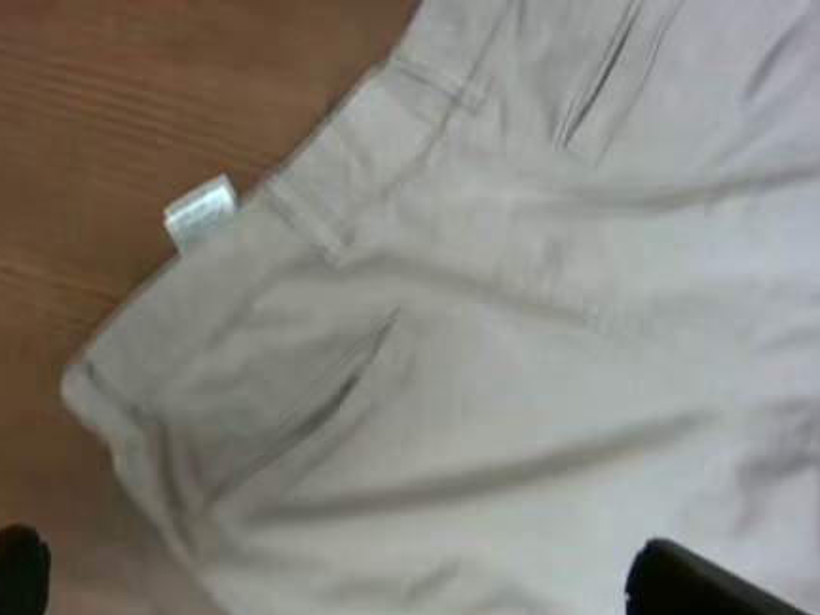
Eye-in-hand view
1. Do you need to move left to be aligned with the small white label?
yes
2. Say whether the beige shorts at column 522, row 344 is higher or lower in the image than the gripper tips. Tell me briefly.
The beige shorts at column 522, row 344 is higher in the image.
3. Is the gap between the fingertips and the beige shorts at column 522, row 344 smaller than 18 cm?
no
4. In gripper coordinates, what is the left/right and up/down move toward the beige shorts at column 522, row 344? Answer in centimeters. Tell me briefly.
Move the gripper 9.5 cm right and 7.1 cm down.
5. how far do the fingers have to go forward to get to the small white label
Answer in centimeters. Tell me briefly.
Estimated 24.0 cm.
